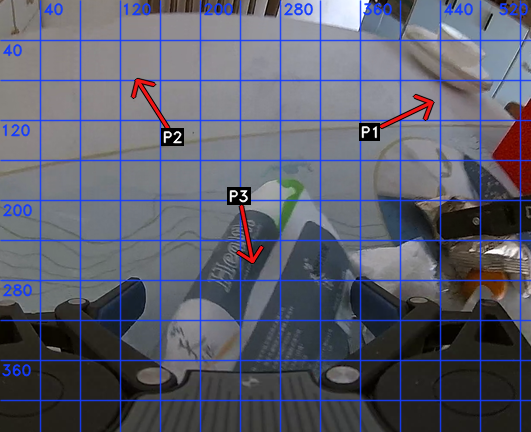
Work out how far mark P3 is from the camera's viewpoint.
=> 12.5 centimetres.
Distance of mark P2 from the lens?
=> 28.4 centimetres.
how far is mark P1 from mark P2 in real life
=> 40.1 centimetres.
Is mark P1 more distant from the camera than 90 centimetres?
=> No.
